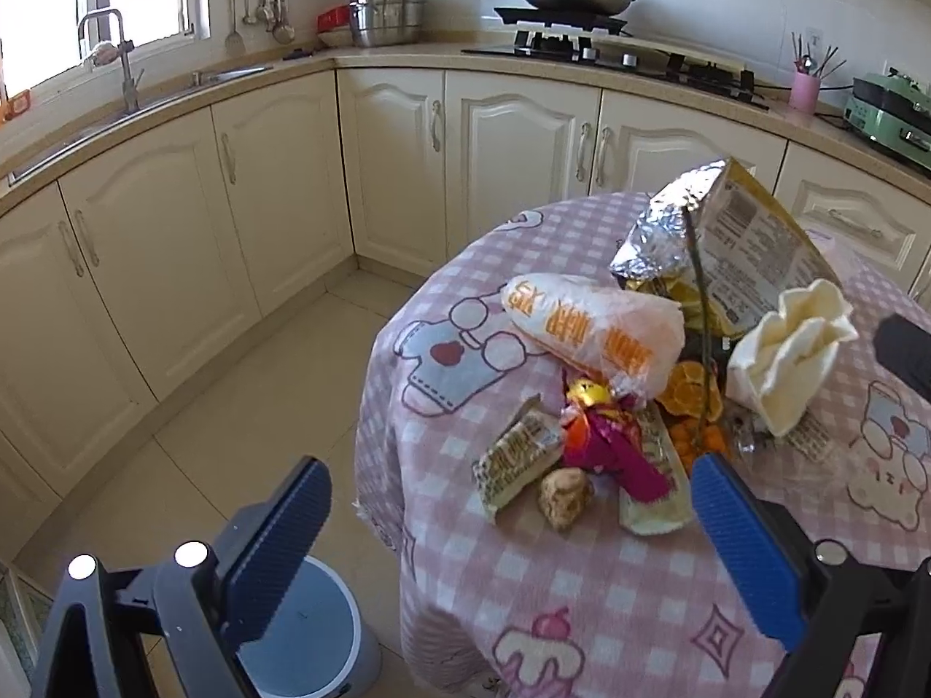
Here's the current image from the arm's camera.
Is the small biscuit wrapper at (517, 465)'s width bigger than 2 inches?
No.
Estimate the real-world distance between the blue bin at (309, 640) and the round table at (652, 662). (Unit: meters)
0.73 meters.
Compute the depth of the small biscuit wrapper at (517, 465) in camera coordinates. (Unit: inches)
8 inches.
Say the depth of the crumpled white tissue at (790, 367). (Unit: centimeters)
17 centimeters.
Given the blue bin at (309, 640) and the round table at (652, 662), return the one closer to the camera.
The round table.
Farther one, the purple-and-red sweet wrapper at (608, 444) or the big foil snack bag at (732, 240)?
The big foil snack bag.
